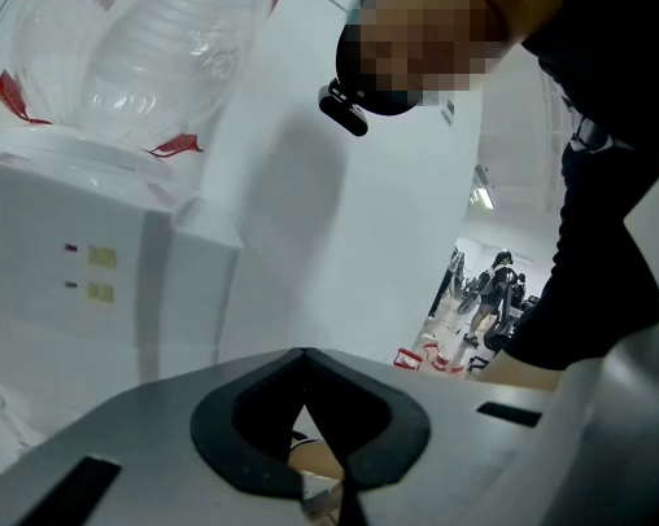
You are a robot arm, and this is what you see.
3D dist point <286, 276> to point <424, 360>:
27.1 in
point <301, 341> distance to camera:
19.5 in
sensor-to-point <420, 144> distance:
20.9 in
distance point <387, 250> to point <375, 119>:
14.0 in
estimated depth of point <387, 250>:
22.7 in
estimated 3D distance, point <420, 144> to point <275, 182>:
19.2 in
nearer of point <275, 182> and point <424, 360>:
Point <275, 182>
